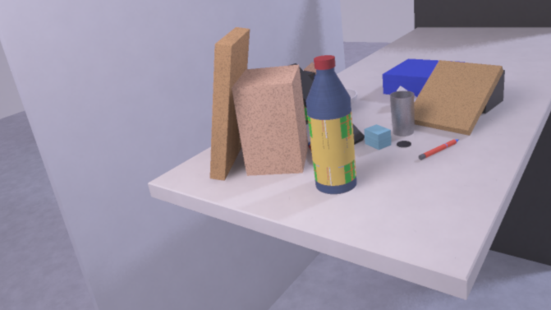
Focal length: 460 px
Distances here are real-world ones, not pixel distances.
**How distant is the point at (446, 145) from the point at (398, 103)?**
0.111 m.

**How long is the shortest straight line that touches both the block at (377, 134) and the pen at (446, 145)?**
0.071 m.

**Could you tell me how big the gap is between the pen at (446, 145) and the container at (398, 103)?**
0.076 m.

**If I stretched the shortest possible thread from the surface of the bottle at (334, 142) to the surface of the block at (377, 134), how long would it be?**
0.101 m.

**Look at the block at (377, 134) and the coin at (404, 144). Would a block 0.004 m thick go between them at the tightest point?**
Yep.

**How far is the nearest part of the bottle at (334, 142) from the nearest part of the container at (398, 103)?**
0.166 m.

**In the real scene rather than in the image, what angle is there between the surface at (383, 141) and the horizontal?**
90 deg.

